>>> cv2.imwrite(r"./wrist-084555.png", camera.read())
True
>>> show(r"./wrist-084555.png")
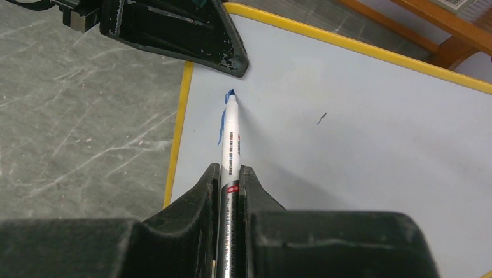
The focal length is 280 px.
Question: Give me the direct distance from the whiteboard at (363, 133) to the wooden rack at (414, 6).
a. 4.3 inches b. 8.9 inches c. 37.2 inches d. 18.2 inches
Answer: b.

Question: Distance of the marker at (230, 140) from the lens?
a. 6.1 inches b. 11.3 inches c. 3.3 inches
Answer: a.

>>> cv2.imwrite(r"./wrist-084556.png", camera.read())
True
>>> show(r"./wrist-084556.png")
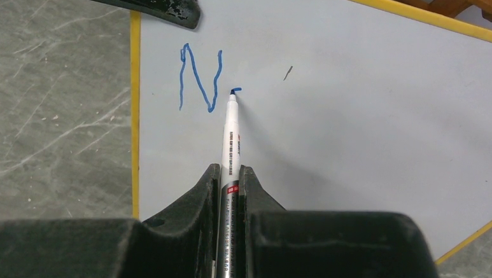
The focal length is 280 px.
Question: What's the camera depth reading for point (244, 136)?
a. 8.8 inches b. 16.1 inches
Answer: a.

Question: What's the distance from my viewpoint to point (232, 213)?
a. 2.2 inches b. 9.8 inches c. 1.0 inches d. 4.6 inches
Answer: d.

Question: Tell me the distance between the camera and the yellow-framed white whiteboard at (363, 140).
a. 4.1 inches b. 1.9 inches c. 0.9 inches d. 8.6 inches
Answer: d.

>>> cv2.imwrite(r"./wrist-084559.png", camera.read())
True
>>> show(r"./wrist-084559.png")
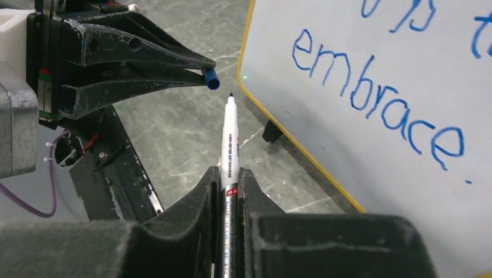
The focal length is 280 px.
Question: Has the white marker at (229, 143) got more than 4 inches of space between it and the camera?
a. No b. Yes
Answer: b.

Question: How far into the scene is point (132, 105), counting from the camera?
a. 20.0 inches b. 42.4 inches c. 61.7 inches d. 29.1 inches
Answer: a.

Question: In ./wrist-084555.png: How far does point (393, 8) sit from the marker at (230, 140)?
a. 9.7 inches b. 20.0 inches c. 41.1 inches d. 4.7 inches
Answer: b.

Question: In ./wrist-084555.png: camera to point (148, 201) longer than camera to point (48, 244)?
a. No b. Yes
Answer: b.

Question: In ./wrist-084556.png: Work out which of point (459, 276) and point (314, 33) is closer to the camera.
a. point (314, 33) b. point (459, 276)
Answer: a.

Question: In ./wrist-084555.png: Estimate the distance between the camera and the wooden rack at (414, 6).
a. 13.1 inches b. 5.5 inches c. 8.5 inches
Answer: a.

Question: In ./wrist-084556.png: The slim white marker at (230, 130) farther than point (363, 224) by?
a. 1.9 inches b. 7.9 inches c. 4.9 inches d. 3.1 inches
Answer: c.

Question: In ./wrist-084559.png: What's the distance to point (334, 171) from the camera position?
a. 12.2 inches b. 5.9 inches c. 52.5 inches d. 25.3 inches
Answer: a.

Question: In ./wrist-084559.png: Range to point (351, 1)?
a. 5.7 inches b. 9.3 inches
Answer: b.

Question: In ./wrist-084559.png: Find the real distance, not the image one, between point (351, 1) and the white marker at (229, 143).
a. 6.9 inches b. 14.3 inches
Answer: a.

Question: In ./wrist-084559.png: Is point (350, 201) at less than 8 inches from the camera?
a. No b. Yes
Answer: a.

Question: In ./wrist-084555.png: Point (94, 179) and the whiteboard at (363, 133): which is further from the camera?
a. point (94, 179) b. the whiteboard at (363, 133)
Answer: a.

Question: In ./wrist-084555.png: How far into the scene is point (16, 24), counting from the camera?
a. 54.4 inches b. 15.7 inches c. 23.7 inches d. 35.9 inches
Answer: b.

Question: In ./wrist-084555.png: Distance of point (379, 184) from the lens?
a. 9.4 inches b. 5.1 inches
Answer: a.

